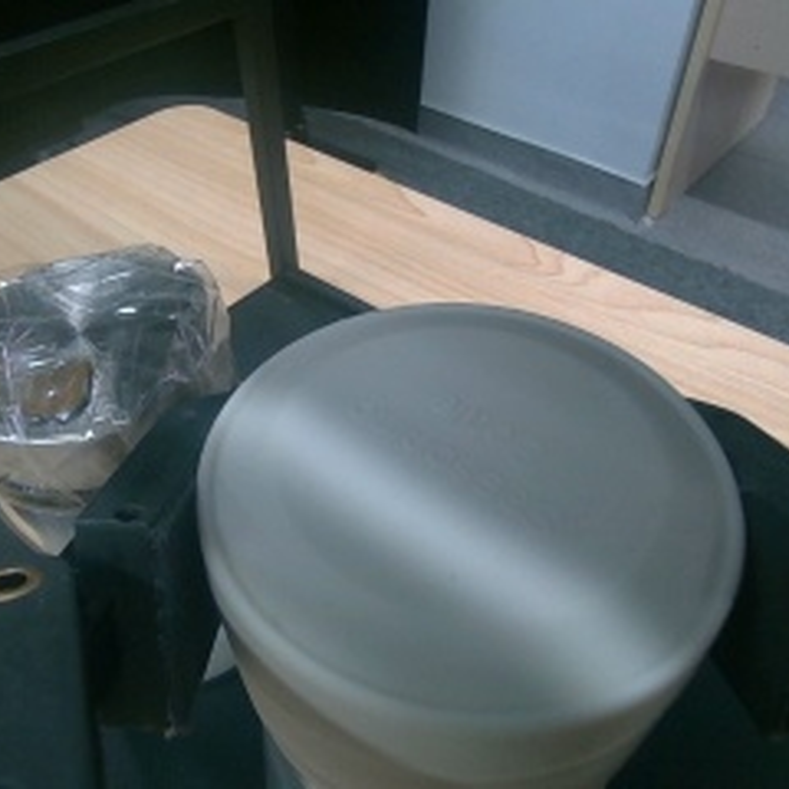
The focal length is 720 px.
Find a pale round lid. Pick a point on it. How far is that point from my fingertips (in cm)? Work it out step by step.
Where the fingertips would meet: pixel (437, 436), depth: about 11.2 cm
Pale round lid: pixel (471, 501), depth: about 8.0 cm
Ahead = object depth - fingertip depth = 8.0 - 11.2 = -3.2 cm
Right of the fingertips: about 0.1 cm
Down from the fingertips: about 0.5 cm
Distance = sqrt(ahead^2 + right^2 + down^2) = sqrt((-3.2)^2 + 0.1^2 + 0.5^2) = 3.2 cm
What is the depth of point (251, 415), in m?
0.087
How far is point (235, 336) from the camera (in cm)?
34.3
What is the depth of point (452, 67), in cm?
175.4
